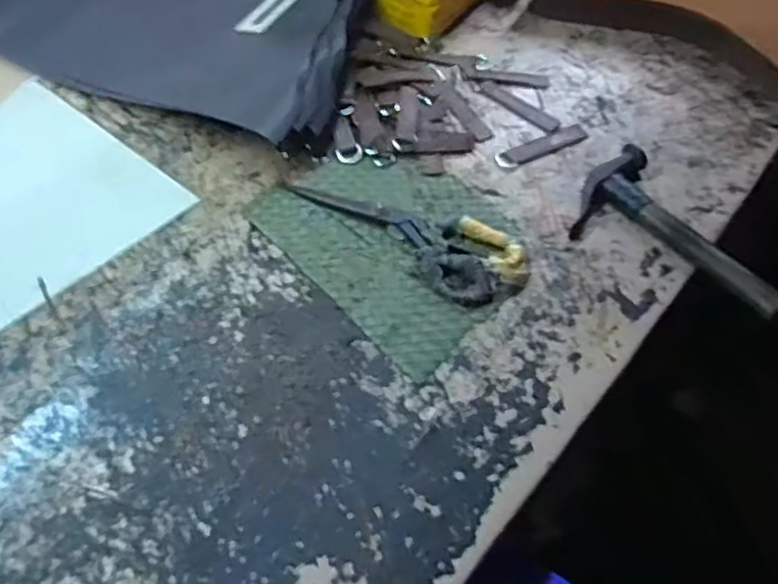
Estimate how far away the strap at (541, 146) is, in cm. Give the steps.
Edges: (498, 165), (584, 129)
Real size across the line of sight ~ 9.8 cm
Size in pixels = sqrt((584 - 498)**2 + (165 - 129)**2) = 93 px
Focal length ~ 670 px
Distance = focal length * real size / size in pixels = 670 * 9.8 / 93 = 70.6 cm
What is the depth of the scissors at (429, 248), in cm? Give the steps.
Edges: (285, 183), (522, 287)
Real size across the line of sight ~ 24.3 cm
Size in pixels = sqrt((522 - 285)**2 + (287 - 183)**2) = 259 px
Distance = focal length * real size / size in pixels = 670 * 24.3 / 259 = 62.9 cm
